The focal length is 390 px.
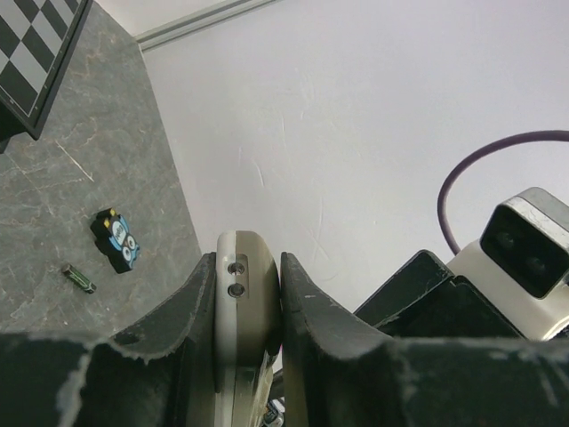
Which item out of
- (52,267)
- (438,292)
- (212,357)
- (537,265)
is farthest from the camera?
(52,267)

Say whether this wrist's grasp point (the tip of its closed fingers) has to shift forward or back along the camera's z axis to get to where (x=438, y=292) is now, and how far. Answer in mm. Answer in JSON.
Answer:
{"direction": "forward", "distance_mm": 66}

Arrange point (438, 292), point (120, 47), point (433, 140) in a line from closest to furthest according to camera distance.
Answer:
point (438, 292) → point (120, 47) → point (433, 140)

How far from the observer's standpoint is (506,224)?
199mm

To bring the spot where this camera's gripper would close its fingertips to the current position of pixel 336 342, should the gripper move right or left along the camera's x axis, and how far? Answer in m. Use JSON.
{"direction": "right", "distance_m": 0.023}

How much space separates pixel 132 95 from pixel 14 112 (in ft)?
1.301

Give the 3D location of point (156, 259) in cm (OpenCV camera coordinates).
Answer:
(-19.5, 6.9, 57.0)

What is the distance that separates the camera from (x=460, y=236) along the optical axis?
803 mm

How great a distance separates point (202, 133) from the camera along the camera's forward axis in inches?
32.60

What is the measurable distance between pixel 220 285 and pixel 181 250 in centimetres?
59.6

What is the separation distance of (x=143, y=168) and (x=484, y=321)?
1.812 ft

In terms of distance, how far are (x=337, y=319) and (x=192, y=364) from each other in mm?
33

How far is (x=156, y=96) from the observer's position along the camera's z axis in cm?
82.9

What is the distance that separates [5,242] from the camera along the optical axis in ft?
0.959

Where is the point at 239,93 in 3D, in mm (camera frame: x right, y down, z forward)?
(-99, -259, 828)

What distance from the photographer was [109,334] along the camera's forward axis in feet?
1.299

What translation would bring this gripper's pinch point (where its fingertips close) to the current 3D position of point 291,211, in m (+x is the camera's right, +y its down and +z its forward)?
(0.025, -0.024, 0.673)

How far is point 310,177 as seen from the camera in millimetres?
821

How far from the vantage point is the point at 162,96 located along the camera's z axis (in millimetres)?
827

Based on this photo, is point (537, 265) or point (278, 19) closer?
point (537, 265)

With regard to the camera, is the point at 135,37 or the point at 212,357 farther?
the point at 135,37

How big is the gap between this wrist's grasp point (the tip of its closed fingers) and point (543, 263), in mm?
142

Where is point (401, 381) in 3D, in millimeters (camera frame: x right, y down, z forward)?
(10, 15, 35)

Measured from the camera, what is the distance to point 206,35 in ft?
2.723

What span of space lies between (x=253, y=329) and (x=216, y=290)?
1.6 cm

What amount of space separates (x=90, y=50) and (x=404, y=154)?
60.4 cm

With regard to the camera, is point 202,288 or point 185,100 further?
point 185,100
